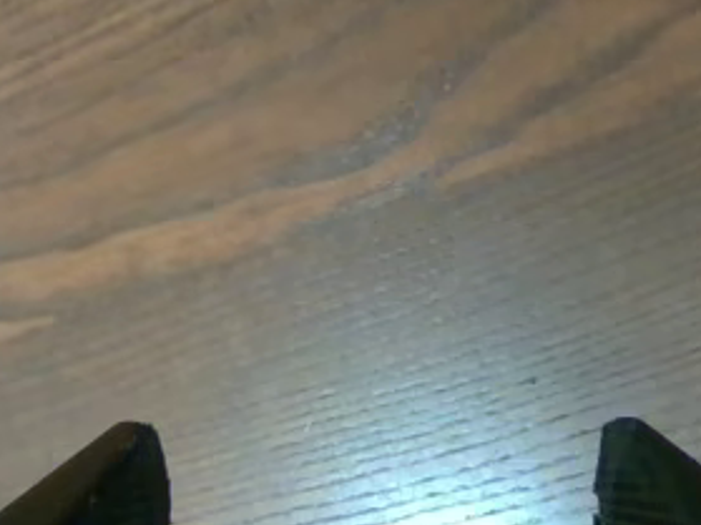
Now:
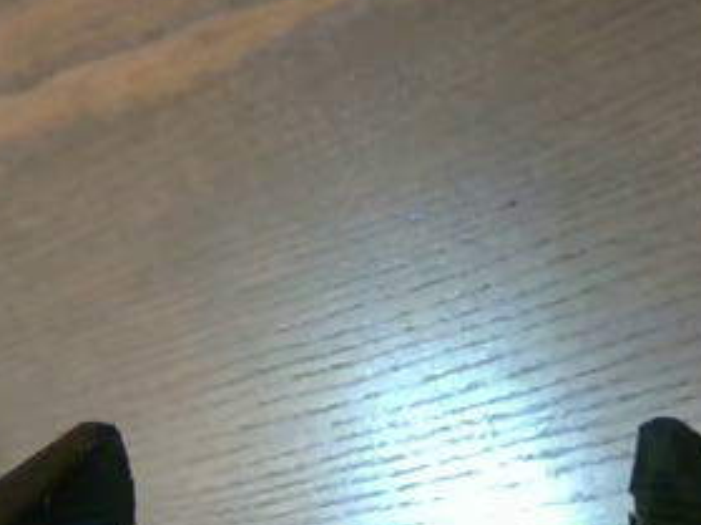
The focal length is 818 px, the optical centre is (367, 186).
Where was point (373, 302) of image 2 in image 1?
[398, 467]
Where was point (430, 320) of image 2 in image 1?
[452, 486]
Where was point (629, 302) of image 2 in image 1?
hidden
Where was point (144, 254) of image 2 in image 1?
[181, 408]
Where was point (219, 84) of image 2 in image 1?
[263, 253]
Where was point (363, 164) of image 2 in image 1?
[393, 335]
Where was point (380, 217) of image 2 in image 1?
[408, 385]
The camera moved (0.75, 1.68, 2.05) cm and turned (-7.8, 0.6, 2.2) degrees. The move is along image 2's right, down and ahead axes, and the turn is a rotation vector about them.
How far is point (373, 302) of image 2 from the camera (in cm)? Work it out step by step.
In image 1: (398, 467)
Lens distortion: small
Without the rotation = (398, 467) rotated by (7.8, -0.6, -2.2) degrees = (397, 346)
Disparity in y = 346 - 302 = 44 px
Pixels from centre = 346 - 186 = 160 px
Depth = (focal length * move down - pixels from centre * move ahead) / disparity = (818 * 1.68 - 160 * 2.05) / 44 = (1374.24 - 328) / 44 = 1046.24 / 44 = 23.8 cm
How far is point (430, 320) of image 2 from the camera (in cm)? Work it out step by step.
In image 1: (452, 486)
Lens distortion: small
Without the rotation = (452, 486) rotated by (7.8, -0.6, -2.2) degrees = (449, 362)
Disparity in y = 362 - 320 = 42 px
Pixels from centre = 362 - 186 = 176 px
Depth = (focal length * move down - pixels from centre * move ahead) / disparity = (818 * 1.68 - 176 * 2.05) / 42 = (1374.24 - 360.8) / 42 = 1013.44 / 42 = 24.1 cm
